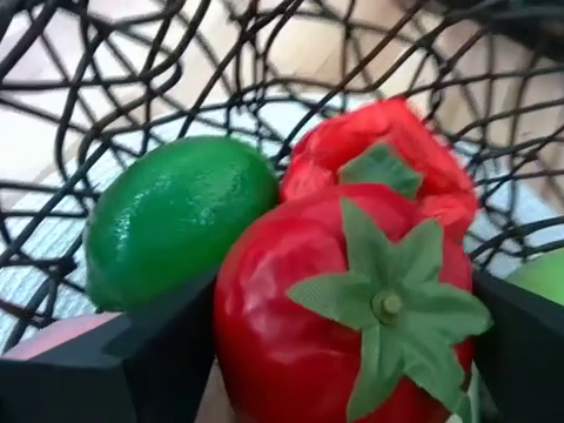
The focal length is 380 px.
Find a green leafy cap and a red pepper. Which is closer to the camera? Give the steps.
Green leafy cap: pixel (327, 306), depth: about 7.3 cm
Red pepper: pixel (380, 142), depth: about 14.4 cm
Comparison: 7.3 < 14.4
Closer to the camera: green leafy cap
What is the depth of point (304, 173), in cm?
14.2
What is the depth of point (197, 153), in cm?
13.3
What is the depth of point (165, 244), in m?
0.118
